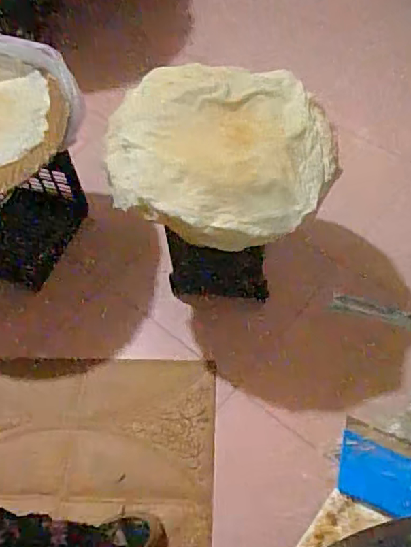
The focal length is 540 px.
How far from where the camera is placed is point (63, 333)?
159.0cm

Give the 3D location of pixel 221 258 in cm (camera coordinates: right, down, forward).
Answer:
(4.4, -4.2, 147.2)

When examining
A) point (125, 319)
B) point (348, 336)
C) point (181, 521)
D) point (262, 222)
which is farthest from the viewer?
point (125, 319)

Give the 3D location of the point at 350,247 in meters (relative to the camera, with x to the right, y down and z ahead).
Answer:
(0.382, -0.067, 1.413)

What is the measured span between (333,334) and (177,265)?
18.28 inches

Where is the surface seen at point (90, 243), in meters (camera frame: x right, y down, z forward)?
(-0.337, -0.089, 1.591)

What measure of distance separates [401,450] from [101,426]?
84.0 cm

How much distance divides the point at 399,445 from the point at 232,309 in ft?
2.591

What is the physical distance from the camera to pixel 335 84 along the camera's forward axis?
1.369 meters

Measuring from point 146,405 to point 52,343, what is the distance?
1.203 feet

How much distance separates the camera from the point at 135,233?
153.9 cm

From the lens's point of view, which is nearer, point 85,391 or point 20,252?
point 85,391

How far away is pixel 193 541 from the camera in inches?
47.53

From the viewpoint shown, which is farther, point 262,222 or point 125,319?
point 125,319

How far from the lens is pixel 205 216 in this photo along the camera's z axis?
3.476ft

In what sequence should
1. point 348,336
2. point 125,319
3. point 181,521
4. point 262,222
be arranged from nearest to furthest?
point 262,222 → point 181,521 → point 348,336 → point 125,319

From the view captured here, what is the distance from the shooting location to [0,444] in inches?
53.13

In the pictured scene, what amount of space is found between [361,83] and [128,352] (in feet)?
3.067

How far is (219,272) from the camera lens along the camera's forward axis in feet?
4.895

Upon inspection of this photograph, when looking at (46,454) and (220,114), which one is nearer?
(220,114)

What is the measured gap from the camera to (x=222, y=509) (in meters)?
1.366

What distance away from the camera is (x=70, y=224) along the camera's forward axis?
160.3cm

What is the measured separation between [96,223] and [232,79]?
628 mm
